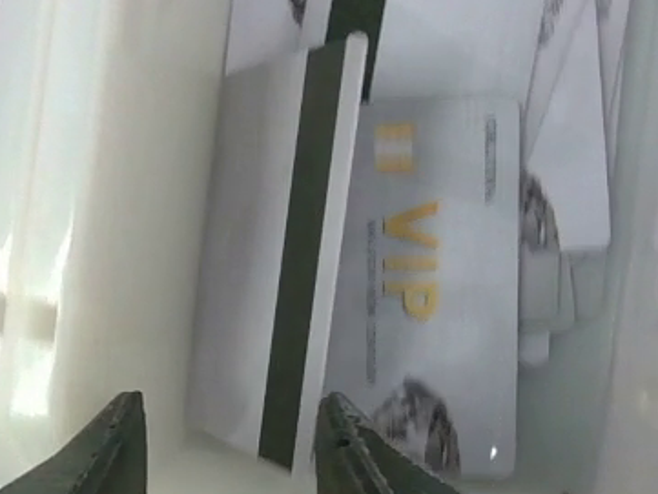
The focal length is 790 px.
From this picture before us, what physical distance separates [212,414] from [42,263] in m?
0.074

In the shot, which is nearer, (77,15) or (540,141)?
(77,15)

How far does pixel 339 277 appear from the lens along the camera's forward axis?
185 mm

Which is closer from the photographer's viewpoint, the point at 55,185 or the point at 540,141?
the point at 55,185

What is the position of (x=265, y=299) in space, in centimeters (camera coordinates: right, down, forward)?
(-1.6, 1.3, 18.7)

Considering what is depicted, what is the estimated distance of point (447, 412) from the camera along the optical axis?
184mm

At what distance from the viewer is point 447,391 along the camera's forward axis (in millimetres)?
183

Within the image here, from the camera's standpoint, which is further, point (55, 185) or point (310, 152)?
point (310, 152)

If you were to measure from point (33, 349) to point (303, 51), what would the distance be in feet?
0.333

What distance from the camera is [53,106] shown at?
0.127 metres

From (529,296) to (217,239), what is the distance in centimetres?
7.4

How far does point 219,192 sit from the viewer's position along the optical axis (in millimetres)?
193

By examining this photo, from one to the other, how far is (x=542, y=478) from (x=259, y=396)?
70mm

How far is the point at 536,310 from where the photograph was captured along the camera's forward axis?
18.5 centimetres

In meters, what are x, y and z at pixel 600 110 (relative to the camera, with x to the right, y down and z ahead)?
(0.059, -0.030, 0.186)

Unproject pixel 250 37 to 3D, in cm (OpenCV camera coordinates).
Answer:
(-2.0, -5.0, 19.5)

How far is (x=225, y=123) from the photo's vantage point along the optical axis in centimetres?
19.4

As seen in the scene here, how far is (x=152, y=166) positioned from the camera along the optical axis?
0.515 feet

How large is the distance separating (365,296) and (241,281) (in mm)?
30

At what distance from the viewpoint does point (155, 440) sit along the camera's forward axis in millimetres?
170
